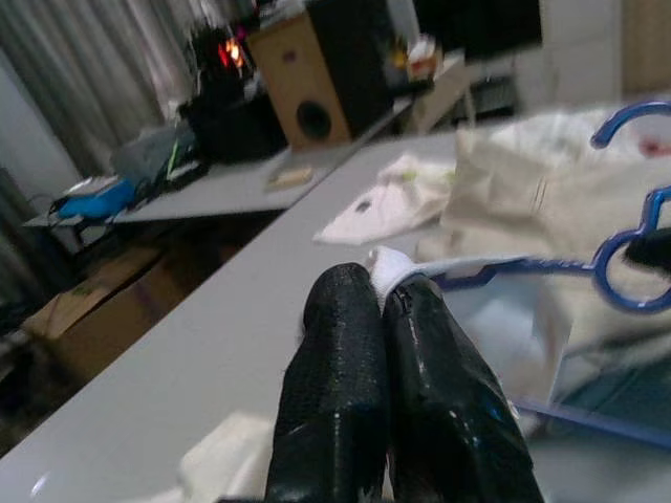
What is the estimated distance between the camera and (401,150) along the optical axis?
93.3 centimetres

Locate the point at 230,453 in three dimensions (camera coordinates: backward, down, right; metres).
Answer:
(-0.314, 0.147, -0.082)

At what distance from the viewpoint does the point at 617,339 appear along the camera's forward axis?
0.311m

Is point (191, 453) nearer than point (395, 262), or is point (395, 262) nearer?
point (395, 262)

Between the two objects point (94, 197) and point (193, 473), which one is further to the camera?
point (94, 197)

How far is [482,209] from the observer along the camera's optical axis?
0.454m

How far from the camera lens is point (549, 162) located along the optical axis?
530 mm

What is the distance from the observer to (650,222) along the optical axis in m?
0.208

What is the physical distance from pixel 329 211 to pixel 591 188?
434 millimetres

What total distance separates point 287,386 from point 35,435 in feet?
1.987

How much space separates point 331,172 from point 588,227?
60.8cm

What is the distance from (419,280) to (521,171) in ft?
1.575

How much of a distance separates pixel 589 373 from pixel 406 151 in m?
0.695

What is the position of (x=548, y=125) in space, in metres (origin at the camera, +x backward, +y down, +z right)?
(-0.551, -0.167, 0.268)

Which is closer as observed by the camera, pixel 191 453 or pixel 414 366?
pixel 414 366

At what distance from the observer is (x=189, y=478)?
319mm

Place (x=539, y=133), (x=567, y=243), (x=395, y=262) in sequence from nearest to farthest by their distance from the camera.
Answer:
(x=395, y=262), (x=567, y=243), (x=539, y=133)

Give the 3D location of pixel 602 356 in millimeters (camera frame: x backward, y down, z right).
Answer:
(-299, 72, 183)

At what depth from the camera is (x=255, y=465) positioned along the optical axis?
290 millimetres

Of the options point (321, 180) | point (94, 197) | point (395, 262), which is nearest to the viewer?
point (395, 262)

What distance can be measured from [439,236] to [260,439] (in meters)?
0.279

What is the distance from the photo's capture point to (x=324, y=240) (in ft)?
2.261

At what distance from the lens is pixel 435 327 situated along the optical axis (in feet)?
0.226
